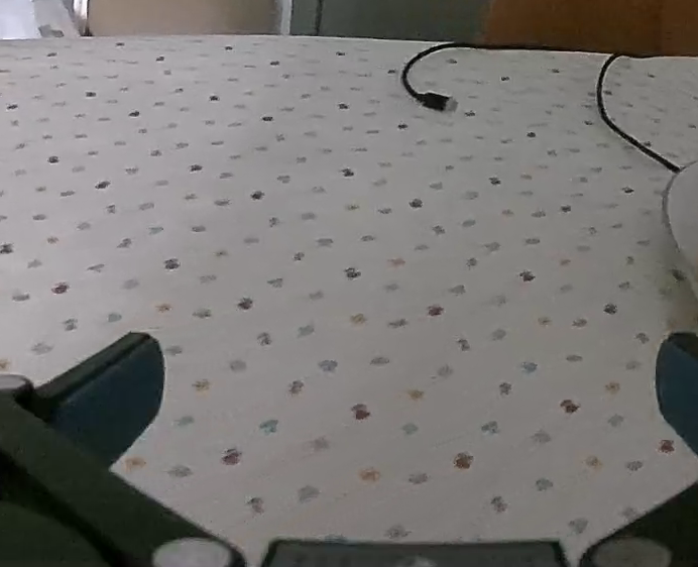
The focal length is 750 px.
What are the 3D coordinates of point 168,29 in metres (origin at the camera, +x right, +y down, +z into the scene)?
(-0.417, -0.560, 1.603)

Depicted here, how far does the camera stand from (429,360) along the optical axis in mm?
327

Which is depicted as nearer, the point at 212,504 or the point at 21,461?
the point at 21,461

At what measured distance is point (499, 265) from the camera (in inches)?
14.88

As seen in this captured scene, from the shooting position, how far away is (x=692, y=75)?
0.594 m

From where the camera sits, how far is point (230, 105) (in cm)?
48.4

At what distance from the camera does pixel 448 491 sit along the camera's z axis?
27.4cm

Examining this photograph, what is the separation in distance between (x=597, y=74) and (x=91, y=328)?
17.77 inches

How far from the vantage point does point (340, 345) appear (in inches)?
12.95

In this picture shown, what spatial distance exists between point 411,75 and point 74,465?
0.500 m

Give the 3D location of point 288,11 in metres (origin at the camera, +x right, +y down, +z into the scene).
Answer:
(-0.150, -0.638, 1.699)

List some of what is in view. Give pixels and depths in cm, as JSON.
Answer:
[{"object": "plate", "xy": [689, 184], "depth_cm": 39.1}]

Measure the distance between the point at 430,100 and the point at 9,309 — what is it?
314 millimetres

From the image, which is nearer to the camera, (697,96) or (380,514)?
(380,514)

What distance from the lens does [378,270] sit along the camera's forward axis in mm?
370

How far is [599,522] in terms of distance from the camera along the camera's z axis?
0.263 m

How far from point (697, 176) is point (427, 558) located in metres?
0.395

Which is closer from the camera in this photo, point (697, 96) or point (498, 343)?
point (498, 343)
